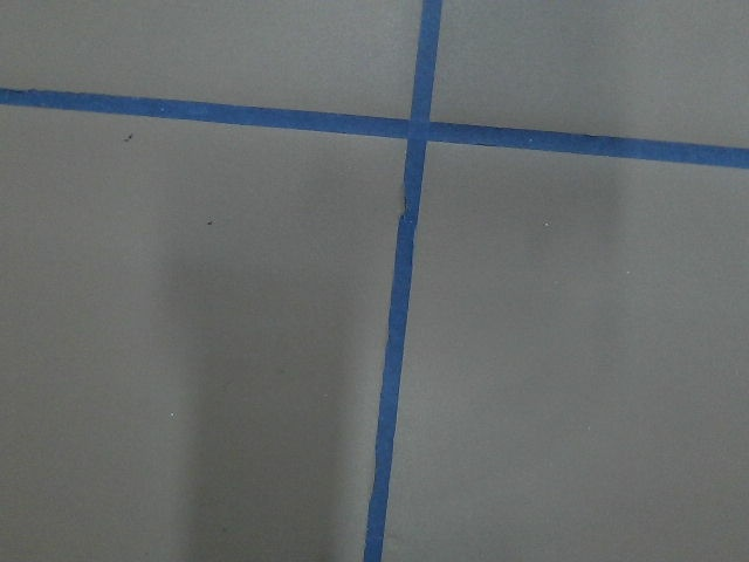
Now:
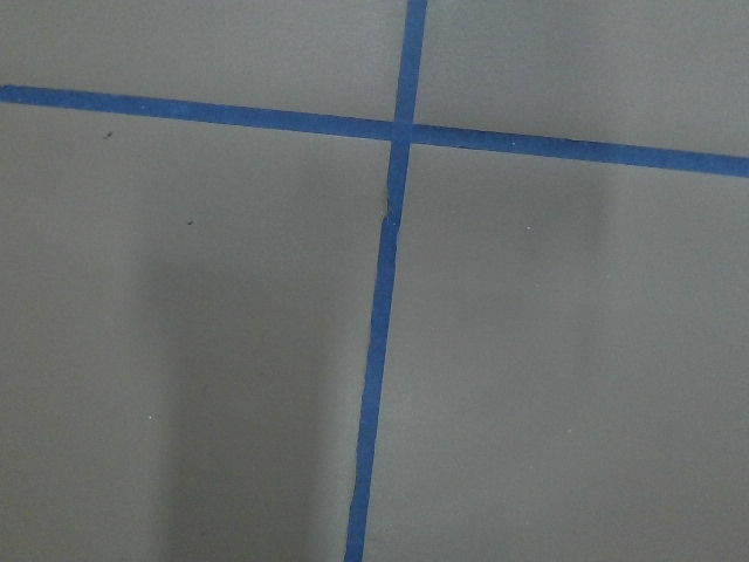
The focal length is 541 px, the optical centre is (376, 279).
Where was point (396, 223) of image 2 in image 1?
[413, 220]
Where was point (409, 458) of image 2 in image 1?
[427, 455]
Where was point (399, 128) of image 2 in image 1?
[416, 126]
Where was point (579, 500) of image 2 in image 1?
[600, 497]
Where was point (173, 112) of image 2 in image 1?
[192, 114]
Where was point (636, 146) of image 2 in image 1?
[655, 141]
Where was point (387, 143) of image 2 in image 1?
[404, 141]
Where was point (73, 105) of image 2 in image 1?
[94, 109]
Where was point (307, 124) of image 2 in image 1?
[324, 124]
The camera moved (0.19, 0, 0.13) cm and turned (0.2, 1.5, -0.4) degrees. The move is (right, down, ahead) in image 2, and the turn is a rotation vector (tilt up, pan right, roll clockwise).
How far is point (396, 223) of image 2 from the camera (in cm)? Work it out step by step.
In image 1: (413, 220)
Lens distortion: small
Without the rotation = (413, 220) rotated by (-0.2, -1.5, 0.4) degrees = (399, 222)
Shift in x = 399 - 396 = 3 px, too small to triangulate
Estimated depth: about 29.0 cm
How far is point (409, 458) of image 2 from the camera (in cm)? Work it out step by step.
In image 1: (427, 455)
Lens distortion: small
Without the rotation = (427, 455) rotated by (-0.2, -1.5, 0.4) degrees = (412, 457)
Shift in x = 412 - 409 = 3 px, too small to triangulate
Estimated depth: about 30.0 cm
